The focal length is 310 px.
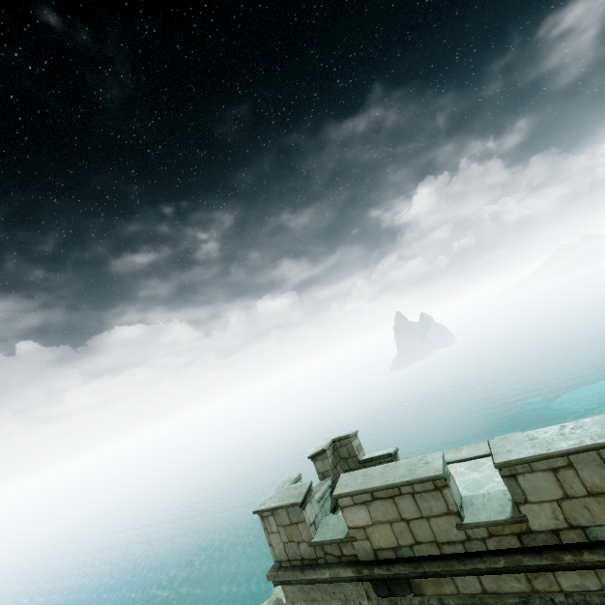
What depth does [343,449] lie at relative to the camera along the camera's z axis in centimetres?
957

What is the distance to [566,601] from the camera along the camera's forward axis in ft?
14.4

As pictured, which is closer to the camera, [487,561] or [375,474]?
[487,561]

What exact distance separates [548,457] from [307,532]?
15.4 ft

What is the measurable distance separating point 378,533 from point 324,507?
2.68m

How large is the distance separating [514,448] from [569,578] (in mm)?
1758

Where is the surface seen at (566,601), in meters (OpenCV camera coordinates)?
(3.78, 4.29, 4.38)

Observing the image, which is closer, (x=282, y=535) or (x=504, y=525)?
(x=504, y=525)

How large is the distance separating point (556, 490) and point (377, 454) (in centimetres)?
534

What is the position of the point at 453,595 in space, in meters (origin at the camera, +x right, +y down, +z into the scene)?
(2.51, 4.89, 5.10)

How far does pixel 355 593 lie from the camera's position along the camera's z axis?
5908 millimetres

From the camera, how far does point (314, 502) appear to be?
6.88m

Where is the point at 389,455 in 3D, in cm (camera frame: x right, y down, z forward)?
(254, 446, 889)

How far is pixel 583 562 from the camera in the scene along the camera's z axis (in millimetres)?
4252

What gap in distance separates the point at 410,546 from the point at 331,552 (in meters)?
1.67

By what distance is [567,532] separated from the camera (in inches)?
173

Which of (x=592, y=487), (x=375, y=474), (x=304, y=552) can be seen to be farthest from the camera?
(x=304, y=552)

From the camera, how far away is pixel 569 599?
436cm

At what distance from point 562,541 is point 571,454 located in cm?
129

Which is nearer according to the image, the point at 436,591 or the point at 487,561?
the point at 487,561

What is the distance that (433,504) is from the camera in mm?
5230

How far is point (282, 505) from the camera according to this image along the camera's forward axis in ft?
21.7

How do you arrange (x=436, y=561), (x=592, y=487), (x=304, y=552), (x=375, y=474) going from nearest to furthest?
1. (x=592, y=487)
2. (x=436, y=561)
3. (x=375, y=474)
4. (x=304, y=552)
